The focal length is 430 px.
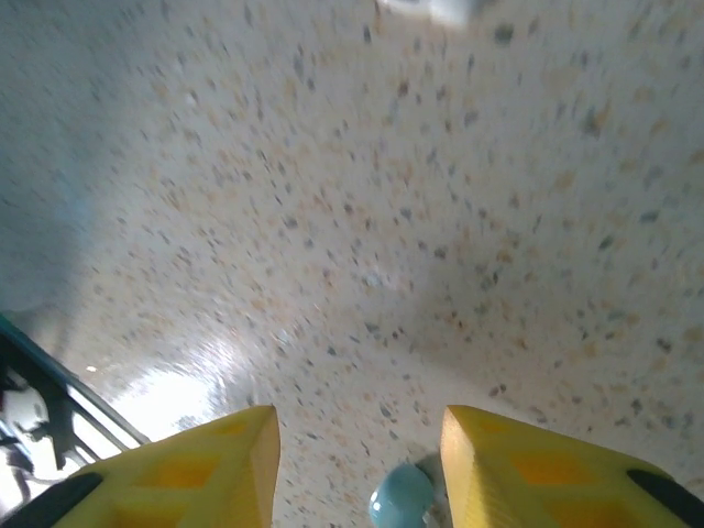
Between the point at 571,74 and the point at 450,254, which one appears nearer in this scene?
the point at 571,74

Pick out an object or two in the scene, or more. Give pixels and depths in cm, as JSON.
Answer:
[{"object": "pale blue earbud", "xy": [403, 496], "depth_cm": 11.4}]

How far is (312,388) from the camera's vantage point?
0.137 metres

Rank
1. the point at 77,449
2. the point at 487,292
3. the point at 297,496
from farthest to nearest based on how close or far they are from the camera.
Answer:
1. the point at 77,449
2. the point at 297,496
3. the point at 487,292

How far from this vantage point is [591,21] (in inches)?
2.93

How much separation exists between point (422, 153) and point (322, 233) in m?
0.036

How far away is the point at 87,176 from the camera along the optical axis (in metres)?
0.179

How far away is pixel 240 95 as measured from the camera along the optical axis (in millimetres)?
122

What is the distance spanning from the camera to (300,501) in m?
0.156

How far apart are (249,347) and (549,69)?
11.9 centimetres

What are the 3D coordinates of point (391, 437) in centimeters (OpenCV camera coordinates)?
(1.1, 4.9, 12.4)

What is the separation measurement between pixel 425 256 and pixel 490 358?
0.028 meters

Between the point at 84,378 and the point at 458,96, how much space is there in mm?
246

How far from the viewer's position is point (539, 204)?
0.285 ft

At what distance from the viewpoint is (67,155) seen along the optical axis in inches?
7.24

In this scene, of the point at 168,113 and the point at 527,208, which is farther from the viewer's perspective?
the point at 168,113

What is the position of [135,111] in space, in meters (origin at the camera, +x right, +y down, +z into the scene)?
(-0.077, -0.055, 0.150)

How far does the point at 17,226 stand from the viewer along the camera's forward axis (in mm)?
232
